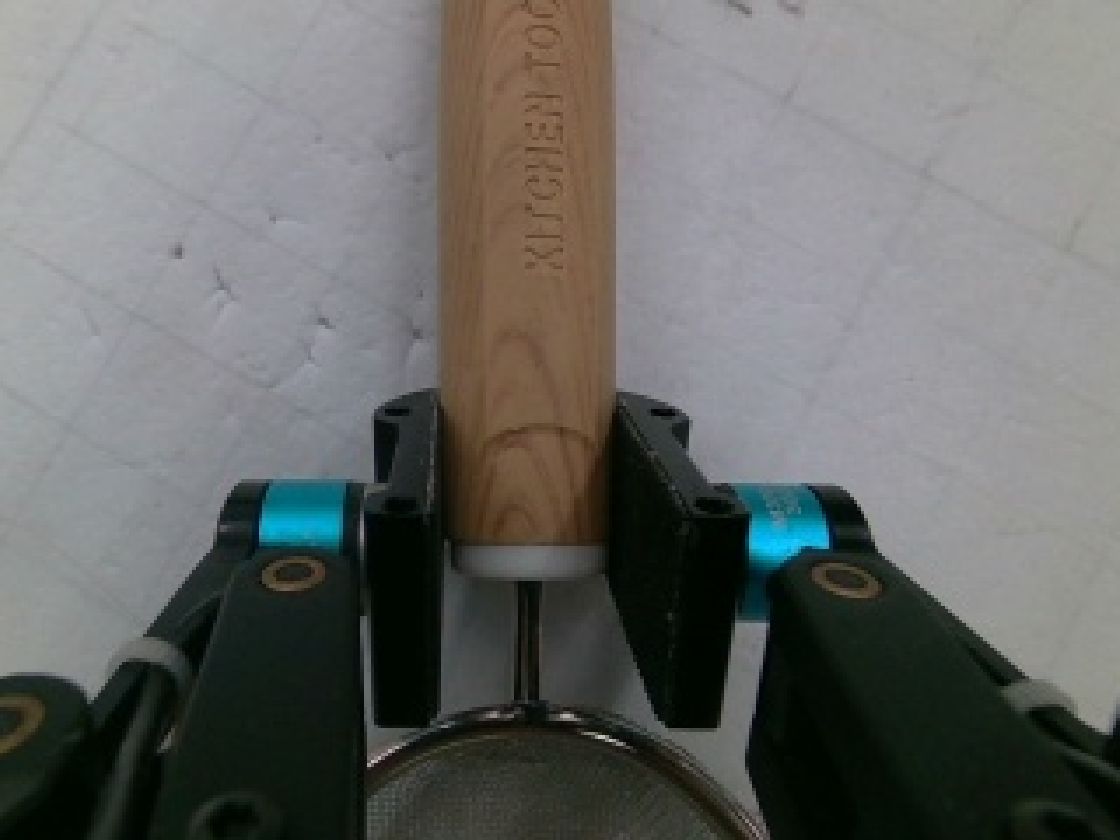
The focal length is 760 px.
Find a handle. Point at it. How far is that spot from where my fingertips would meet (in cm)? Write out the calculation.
Where the fingertips would meet: pixel (516, 470), depth ≈ 11.4 cm
Handle: pixel (526, 47), depth ≈ 8.6 cm
Forward = object depth − fingertip depth = 8.6 − 11.4 = -2.8 cm
Right of the fingertips ≈ -0.1 cm
Down from the fingertips ≈ -5.0 cm
Straight-line distance = √(forward² + right² + down²) = √((-2.8)² + (-0.1)² + (-5.0)²) = 5.7 cm
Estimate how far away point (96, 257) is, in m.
0.12
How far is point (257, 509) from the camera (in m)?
0.08
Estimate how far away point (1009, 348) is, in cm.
11.5
